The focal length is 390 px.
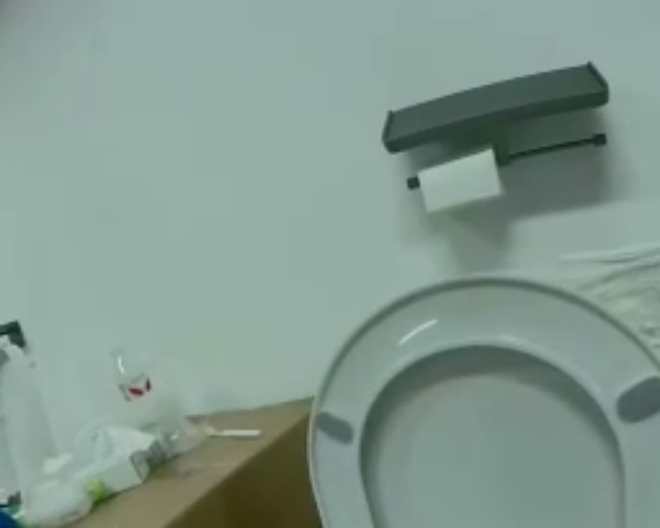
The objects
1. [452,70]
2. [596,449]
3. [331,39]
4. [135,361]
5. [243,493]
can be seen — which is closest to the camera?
[596,449]

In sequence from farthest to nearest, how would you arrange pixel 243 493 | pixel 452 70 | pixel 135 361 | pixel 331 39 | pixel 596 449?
pixel 135 361 > pixel 331 39 > pixel 452 70 > pixel 243 493 > pixel 596 449

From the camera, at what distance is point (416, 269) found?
60.3cm

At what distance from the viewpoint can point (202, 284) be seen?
823mm

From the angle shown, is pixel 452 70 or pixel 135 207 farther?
pixel 135 207

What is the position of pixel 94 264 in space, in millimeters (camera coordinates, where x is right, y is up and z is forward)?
(-616, 27, 1027)

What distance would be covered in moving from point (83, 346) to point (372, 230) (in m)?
0.96

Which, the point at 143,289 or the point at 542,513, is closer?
the point at 542,513

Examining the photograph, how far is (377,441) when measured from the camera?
33.0cm

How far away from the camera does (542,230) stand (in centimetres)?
51.1

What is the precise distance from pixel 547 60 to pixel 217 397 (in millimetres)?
863

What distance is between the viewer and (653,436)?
0.20 m

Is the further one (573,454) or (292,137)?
(292,137)

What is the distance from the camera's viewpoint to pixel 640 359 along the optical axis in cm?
21.6

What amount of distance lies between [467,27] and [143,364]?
89.8 cm

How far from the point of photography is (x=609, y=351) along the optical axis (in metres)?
0.23

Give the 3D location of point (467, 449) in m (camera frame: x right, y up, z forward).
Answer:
(0.111, -0.152, 0.283)

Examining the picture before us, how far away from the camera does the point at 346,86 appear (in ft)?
2.08

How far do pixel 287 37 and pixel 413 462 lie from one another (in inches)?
27.21

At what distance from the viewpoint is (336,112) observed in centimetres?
64.8

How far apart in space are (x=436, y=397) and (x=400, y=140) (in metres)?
0.34

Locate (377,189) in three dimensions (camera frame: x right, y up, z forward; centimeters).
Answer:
(7.1, 11.7, 62.4)

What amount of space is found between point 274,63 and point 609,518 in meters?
0.80
